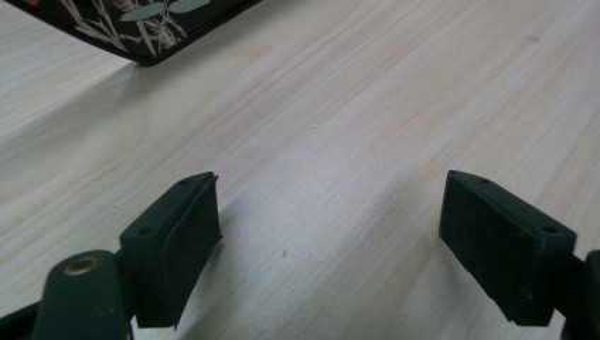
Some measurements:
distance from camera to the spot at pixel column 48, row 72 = 13 centimeters
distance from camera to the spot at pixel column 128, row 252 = 6 centimeters
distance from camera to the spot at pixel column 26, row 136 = 12 centimeters
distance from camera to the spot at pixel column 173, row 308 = 6 centimeters
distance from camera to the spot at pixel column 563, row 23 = 17 centimeters
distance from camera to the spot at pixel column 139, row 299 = 6 centimeters
